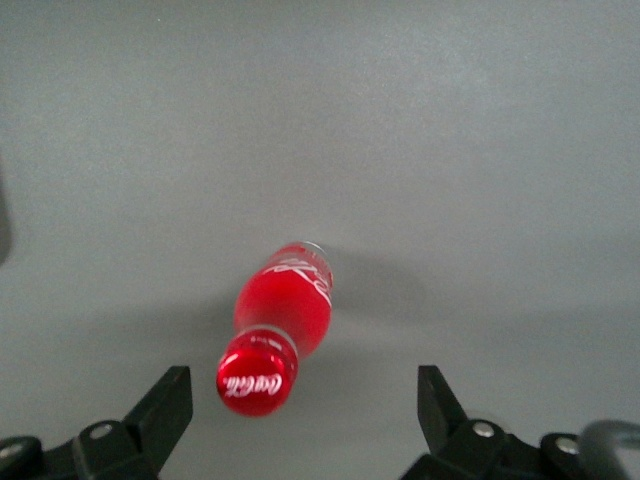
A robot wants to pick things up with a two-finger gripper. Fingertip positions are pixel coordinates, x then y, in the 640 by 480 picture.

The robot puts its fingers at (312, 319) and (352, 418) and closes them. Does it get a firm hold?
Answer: No

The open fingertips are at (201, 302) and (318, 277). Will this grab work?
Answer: No

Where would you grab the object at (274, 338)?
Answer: [[210, 322], [325, 365]]

